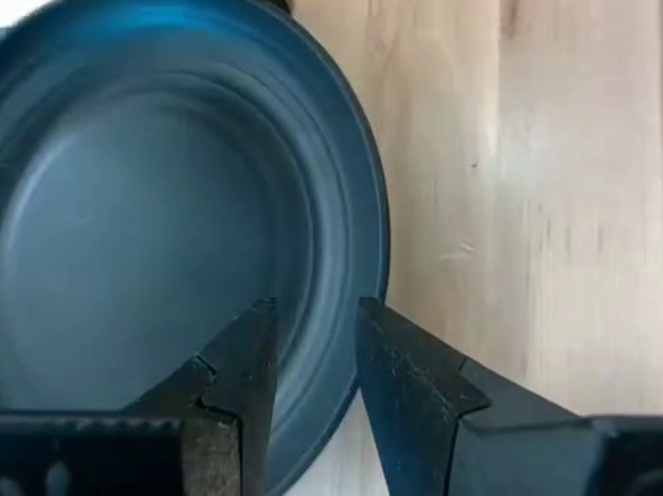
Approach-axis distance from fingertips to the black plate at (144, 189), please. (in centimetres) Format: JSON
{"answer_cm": 8.1}
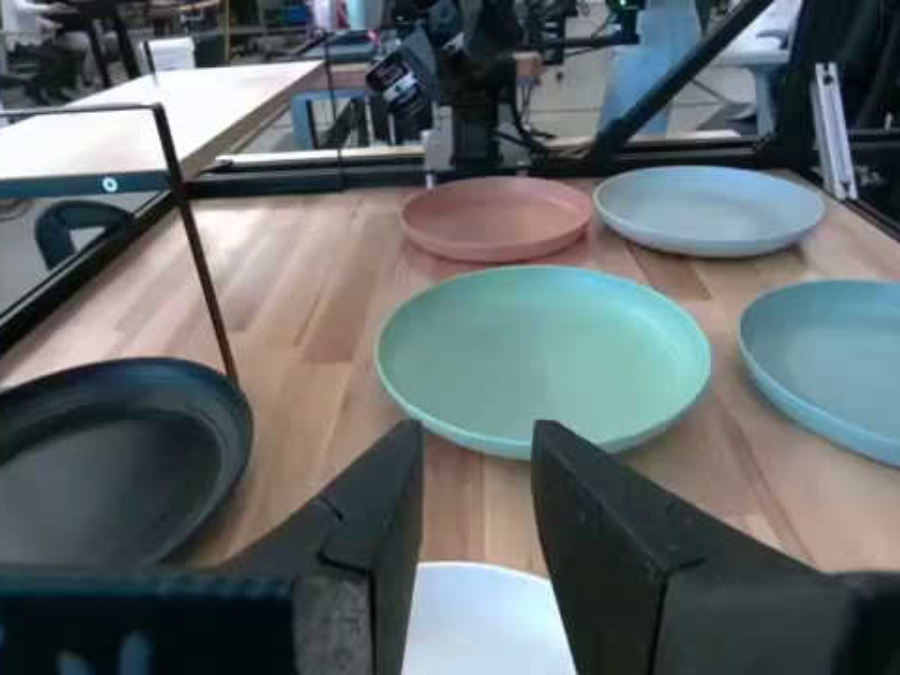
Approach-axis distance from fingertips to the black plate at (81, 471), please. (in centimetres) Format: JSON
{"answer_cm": 19.6}
